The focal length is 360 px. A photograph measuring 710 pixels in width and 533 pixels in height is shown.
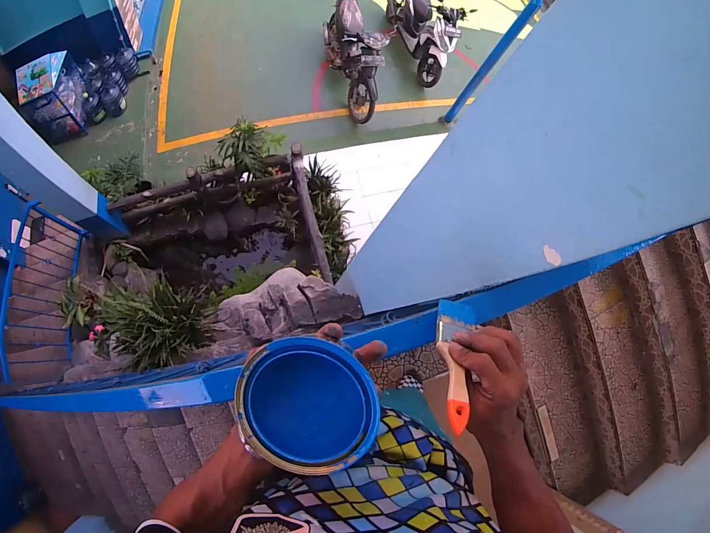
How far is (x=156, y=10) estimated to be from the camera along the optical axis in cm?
469.1

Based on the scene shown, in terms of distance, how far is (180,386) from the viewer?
0.431 meters

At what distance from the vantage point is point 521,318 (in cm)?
143.5

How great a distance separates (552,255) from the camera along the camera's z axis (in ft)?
1.028

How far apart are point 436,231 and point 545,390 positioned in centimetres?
122.2

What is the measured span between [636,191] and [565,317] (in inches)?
58.25

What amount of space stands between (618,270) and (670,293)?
1.077ft

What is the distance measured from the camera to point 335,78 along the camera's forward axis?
15.694ft

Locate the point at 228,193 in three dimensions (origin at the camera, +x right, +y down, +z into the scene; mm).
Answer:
(-1426, -759, 3786)

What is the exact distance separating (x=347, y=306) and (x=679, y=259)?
1.629 m

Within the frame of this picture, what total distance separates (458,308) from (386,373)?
110.9cm

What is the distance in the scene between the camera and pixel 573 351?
1.420 metres

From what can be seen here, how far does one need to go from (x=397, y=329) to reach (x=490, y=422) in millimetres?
158

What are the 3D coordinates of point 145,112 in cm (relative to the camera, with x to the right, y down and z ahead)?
(-325.2, -210.6, 437.0)

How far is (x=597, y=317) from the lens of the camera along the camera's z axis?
1316 mm

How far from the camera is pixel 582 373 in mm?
1404

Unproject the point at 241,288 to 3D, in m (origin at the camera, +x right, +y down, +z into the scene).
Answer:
(-0.894, 0.182, 2.731)

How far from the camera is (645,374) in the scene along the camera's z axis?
131.2 cm
